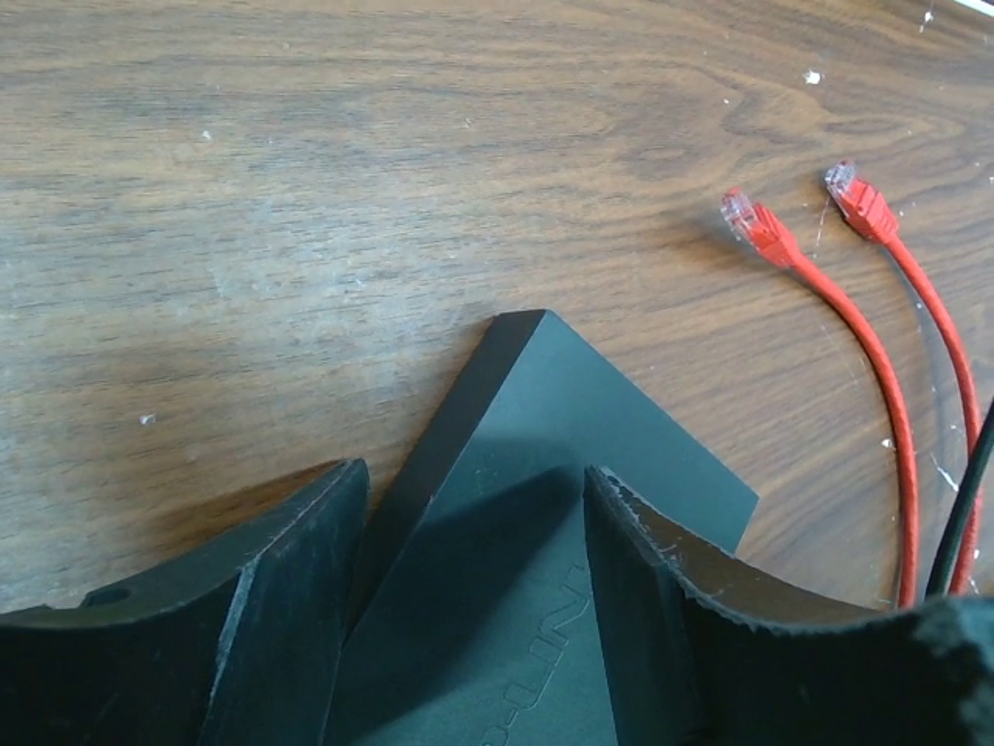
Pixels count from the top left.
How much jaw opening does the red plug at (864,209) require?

Close to 0.017 m.

